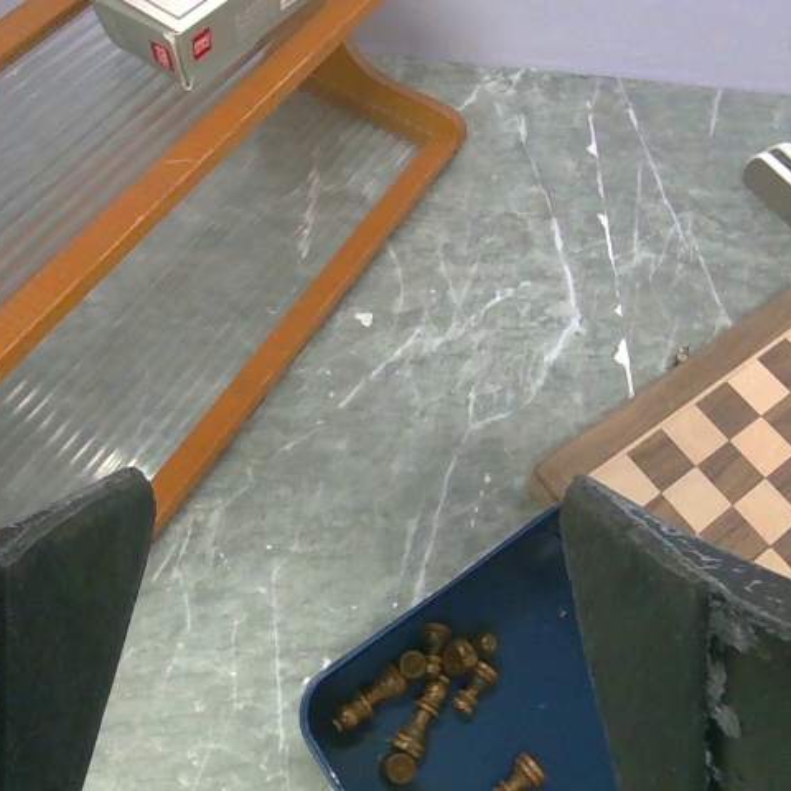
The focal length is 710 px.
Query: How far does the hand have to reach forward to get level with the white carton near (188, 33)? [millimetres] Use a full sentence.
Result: Along the gripper's pointing direction, the white carton near (188, 33) lies ahead of the fingertips by 256 millimetres.
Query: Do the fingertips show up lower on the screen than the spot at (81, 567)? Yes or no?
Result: No.
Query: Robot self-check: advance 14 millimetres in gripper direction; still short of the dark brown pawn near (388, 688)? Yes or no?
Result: yes
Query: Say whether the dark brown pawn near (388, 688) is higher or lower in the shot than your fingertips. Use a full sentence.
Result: The dark brown pawn near (388, 688) is lower in the shot.
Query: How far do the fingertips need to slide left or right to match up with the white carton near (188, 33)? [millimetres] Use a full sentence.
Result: I need to move sideways to line up with the white carton near (188, 33), and the move is 87 millimetres to the left.
